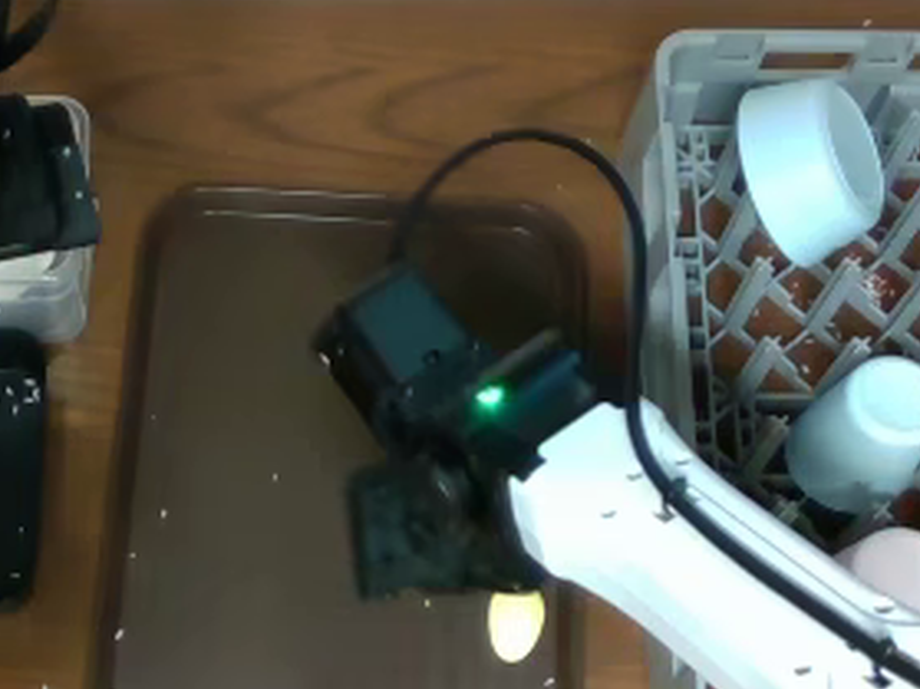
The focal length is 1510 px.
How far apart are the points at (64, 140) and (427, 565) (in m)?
0.271
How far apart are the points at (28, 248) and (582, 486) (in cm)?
28.0
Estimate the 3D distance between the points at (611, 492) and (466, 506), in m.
0.067
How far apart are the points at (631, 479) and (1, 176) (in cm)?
31.2
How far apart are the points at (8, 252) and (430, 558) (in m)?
0.250
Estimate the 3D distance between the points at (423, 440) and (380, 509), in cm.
14.4
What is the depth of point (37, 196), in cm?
67.2
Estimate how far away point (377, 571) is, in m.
0.757
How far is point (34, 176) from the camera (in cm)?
67.2
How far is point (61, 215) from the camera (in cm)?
69.3
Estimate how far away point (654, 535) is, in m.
0.529
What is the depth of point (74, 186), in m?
0.694
